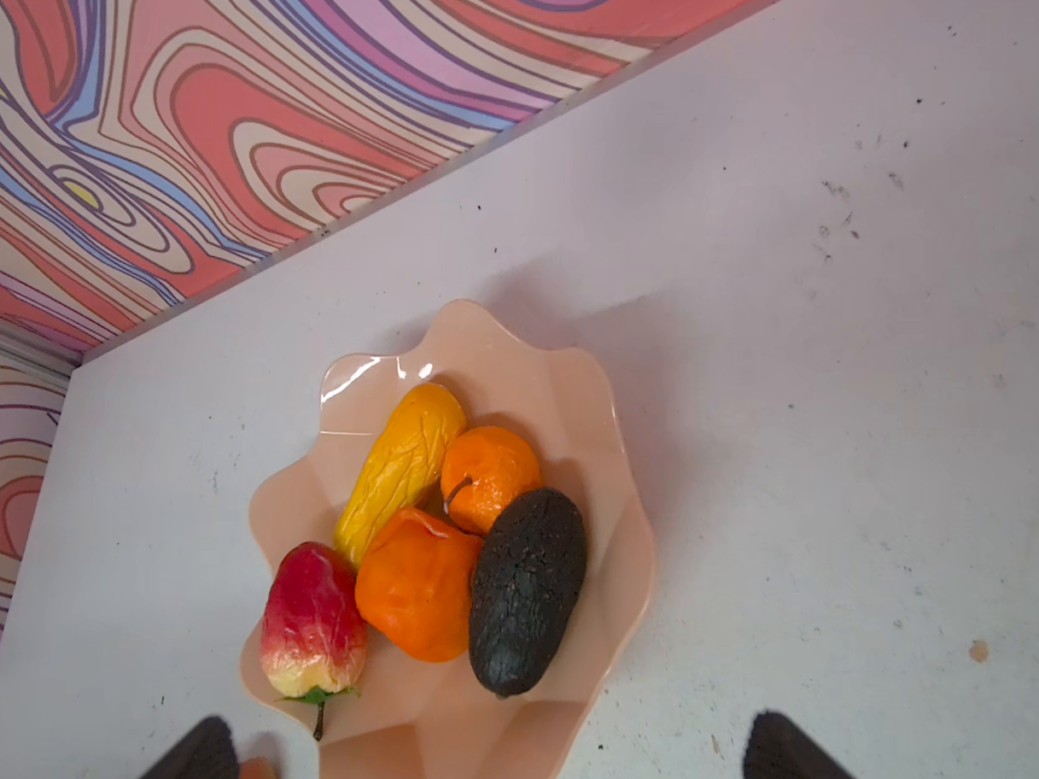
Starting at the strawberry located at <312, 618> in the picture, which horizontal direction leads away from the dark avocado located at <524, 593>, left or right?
left
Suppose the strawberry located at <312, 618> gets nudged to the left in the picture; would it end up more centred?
no
